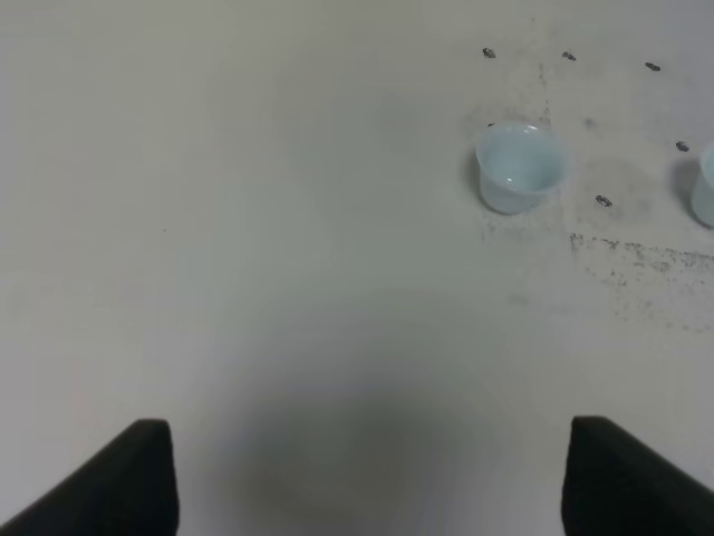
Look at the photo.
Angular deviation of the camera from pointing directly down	37 deg
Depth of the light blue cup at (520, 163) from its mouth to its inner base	0.028 m
